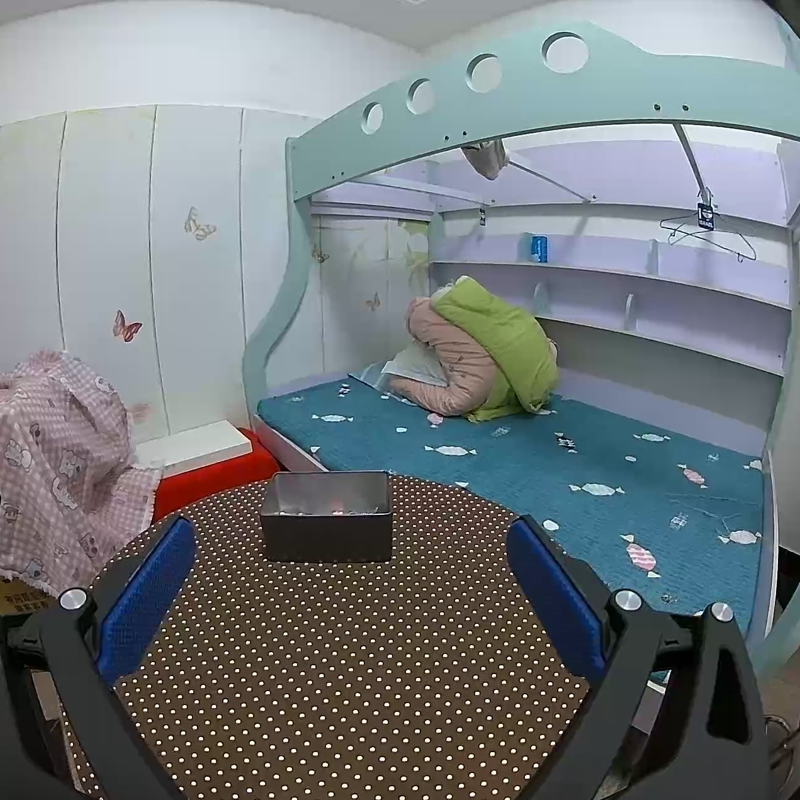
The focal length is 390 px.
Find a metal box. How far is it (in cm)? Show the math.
Pixel: (295, 523)
Edges: (260, 517), (391, 517)
Span in pixels = 391 - 260 = 131 px
Physical span ≈ 13.8 cm
Distance from the camera = focal length · physical span / span in pixels = 390 · 13.8 / 131 = 41.1 cm
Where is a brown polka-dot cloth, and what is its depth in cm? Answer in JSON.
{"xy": [407, 686], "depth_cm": 26.0}
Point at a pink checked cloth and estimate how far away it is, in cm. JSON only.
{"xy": [47, 430], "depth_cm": 73.8}
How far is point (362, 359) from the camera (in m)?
2.037
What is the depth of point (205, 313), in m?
1.531
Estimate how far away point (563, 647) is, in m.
0.072
